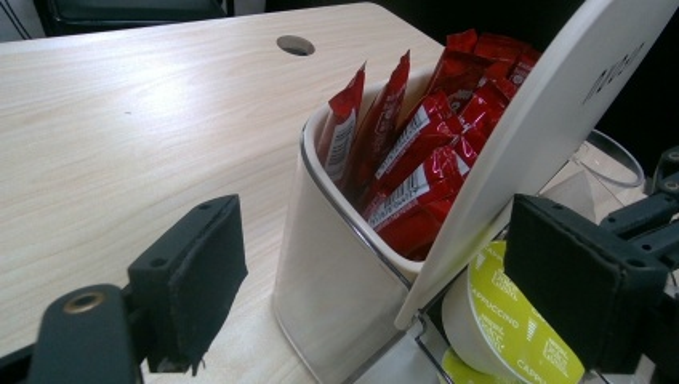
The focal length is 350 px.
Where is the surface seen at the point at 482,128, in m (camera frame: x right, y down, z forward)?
(0.058, -0.026, 0.140)

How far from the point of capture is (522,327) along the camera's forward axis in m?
0.121

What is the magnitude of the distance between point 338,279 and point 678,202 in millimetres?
178

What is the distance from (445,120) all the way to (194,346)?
10.4cm

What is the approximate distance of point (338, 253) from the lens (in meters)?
0.122

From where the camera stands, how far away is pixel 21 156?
243mm

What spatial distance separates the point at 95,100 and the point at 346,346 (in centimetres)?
29.6

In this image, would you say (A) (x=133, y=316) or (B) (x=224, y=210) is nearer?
(A) (x=133, y=316)

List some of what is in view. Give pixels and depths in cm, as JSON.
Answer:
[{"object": "capsule", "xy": [513, 328], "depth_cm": 11.9}]

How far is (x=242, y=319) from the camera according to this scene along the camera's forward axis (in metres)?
0.210

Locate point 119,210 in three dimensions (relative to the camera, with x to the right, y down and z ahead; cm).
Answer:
(-15.0, 1.2, 23.5)

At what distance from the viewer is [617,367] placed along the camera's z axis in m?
0.062

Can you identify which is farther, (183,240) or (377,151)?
(377,151)

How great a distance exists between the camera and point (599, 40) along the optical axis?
0.060 m

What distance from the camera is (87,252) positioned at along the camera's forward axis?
0.696ft

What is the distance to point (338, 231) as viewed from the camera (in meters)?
0.115

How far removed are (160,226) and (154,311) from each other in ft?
0.633

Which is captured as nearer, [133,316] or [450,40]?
[133,316]
